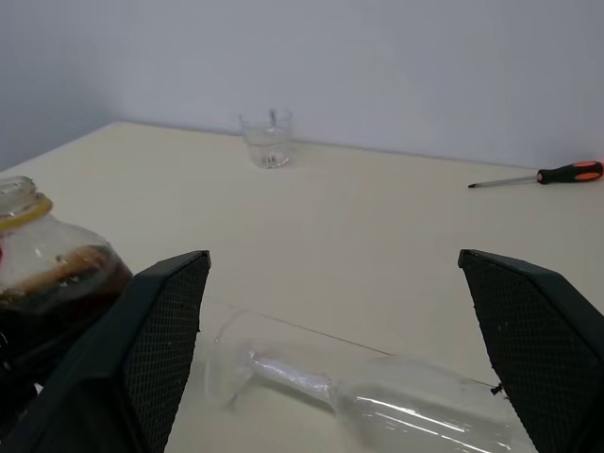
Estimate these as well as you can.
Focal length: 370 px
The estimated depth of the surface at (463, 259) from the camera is 3.9 inches.
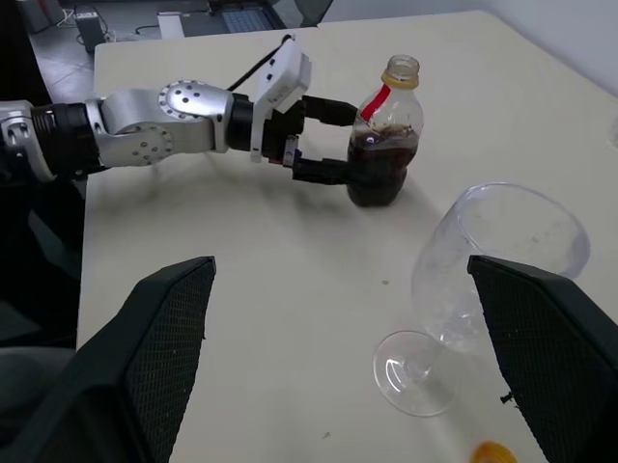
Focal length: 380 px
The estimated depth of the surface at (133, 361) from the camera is 2.3 inches.
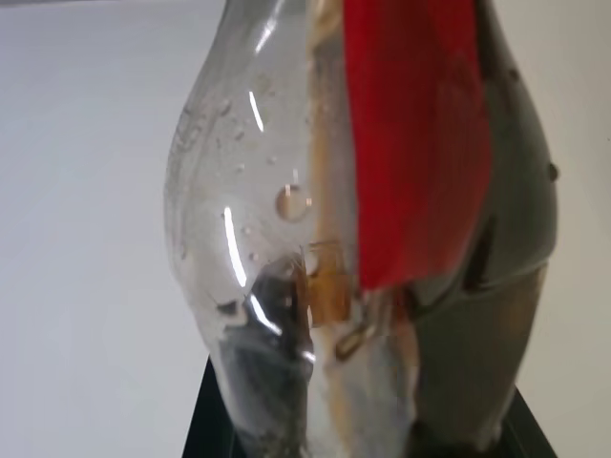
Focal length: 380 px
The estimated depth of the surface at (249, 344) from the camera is 2.8 inches.
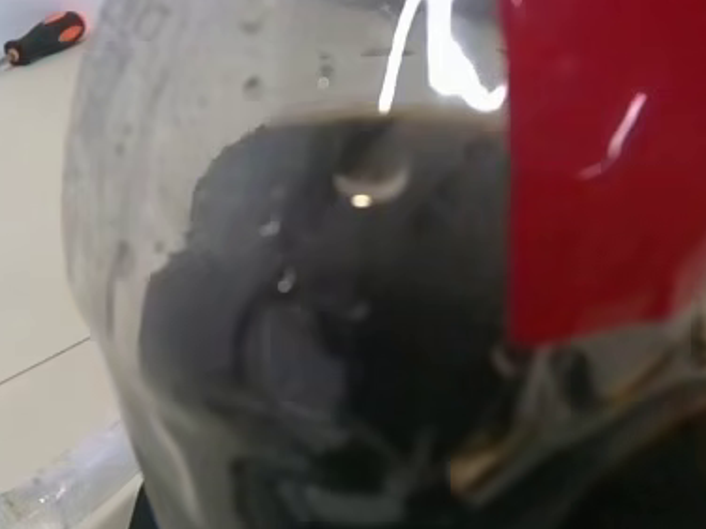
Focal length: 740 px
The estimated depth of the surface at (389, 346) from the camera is 4.3 inches.
